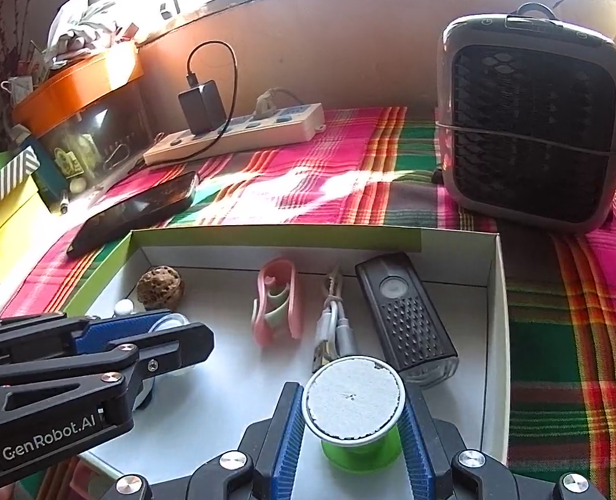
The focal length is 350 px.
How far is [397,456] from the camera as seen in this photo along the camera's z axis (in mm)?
112

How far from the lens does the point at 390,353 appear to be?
12.7 cm

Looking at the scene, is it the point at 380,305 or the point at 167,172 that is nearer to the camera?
the point at 380,305

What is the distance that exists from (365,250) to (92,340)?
0.14 m

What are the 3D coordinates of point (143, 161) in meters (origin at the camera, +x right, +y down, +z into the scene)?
(-0.269, -0.152, 0.521)

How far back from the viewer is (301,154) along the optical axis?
0.36m

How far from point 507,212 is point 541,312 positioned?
71 mm

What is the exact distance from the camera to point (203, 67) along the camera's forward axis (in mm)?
529

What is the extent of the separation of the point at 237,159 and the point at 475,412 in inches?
13.83

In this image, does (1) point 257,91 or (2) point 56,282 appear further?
(1) point 257,91

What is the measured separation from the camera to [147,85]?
57.4 centimetres

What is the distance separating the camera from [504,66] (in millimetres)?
147

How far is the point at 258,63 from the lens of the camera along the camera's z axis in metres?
0.50

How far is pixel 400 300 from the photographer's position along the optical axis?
0.472 feet

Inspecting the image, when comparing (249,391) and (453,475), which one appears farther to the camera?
(249,391)

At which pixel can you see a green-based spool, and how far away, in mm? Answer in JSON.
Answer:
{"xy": [357, 416], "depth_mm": 98}

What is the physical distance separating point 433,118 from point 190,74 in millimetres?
314

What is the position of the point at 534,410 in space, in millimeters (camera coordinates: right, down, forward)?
(92, 63, 111)
